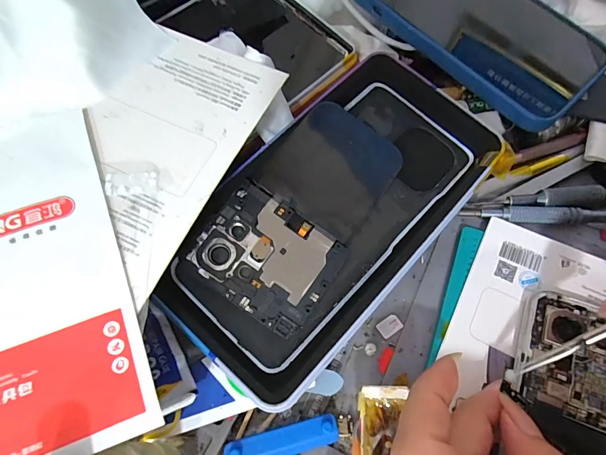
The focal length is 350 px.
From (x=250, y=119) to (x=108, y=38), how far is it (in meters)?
0.076

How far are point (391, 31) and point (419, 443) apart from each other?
0.247 m

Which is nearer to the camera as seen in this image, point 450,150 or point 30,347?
point 30,347

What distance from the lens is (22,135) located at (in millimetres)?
163

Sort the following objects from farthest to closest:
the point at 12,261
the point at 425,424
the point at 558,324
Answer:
the point at 558,324, the point at 12,261, the point at 425,424

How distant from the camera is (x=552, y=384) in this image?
15.0cm

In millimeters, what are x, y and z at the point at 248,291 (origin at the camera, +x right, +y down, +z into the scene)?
(-25, 31, 168)

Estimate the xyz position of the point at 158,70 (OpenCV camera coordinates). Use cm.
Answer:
(-6.9, -7.4, 18.1)

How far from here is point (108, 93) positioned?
0.174m

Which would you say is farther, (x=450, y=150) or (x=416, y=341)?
(x=450, y=150)

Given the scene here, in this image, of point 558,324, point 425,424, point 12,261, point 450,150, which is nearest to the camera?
point 425,424

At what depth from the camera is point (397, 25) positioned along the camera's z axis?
0.783ft

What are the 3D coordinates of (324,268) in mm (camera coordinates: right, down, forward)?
(11, 21, 172)

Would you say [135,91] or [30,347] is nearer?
[30,347]

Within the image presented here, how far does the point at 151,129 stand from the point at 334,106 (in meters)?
0.095

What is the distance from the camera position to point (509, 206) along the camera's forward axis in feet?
0.674

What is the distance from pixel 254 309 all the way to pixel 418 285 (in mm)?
93

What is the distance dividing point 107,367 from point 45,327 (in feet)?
0.091

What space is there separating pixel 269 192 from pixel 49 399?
0.397 ft

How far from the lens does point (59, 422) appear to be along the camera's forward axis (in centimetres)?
12.1

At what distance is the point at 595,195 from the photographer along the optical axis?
201 millimetres

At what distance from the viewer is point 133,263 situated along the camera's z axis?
0.143 metres

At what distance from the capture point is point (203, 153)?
0.530 ft
